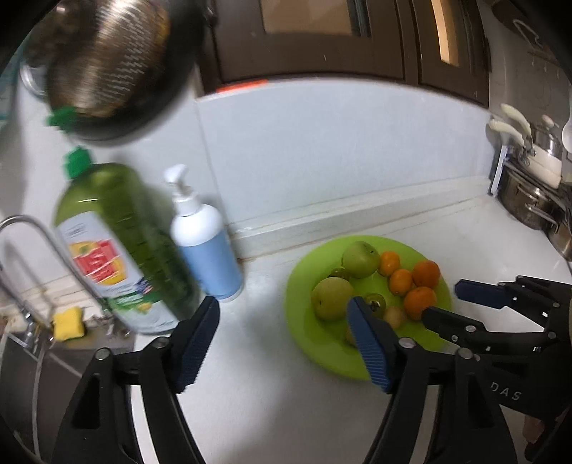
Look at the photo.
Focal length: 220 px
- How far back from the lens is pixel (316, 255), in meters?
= 0.316
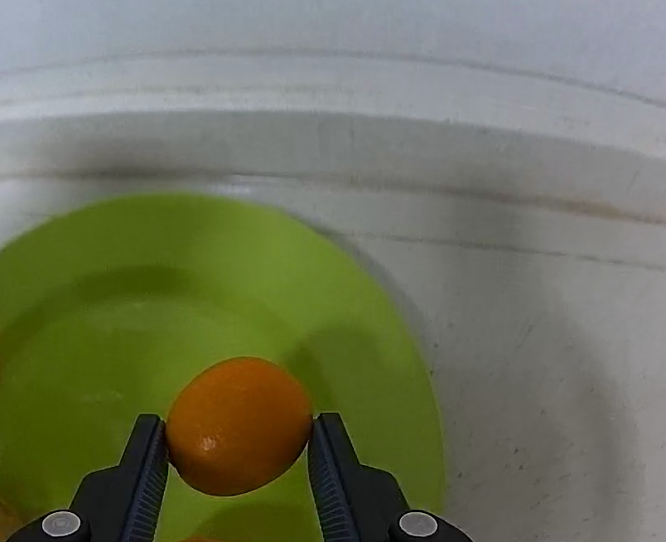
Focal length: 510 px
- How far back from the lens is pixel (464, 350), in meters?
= 0.197
